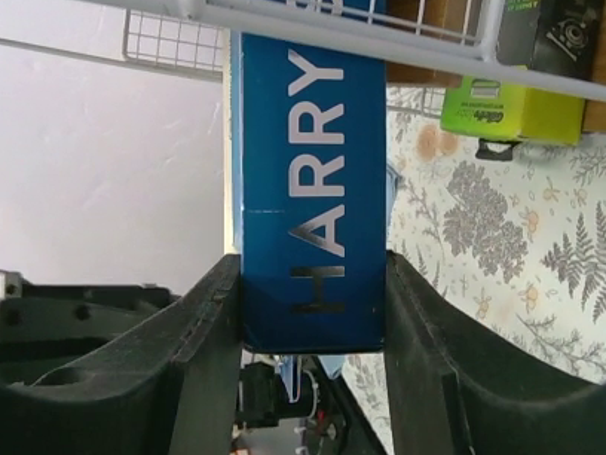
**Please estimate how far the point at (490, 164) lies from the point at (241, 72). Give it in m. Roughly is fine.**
around 0.43 metres

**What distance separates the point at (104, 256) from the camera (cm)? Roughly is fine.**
around 99 centimetres

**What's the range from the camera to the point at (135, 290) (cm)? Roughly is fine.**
around 35 centimetres

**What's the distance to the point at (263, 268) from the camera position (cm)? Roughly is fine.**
around 13 centimetres

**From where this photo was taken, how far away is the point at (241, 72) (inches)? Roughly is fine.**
around 5 inches

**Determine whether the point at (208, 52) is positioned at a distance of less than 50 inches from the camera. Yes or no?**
yes

